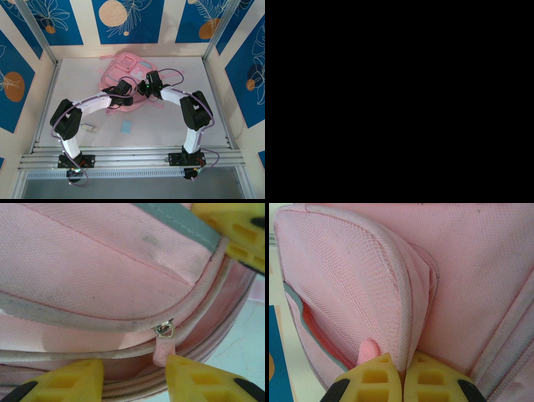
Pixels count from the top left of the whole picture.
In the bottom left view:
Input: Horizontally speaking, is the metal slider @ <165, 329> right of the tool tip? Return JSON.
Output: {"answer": true}
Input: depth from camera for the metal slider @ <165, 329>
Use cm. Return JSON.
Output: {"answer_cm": 8.6}
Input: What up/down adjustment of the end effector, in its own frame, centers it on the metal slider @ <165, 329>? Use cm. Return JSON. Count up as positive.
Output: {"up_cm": 2.1}
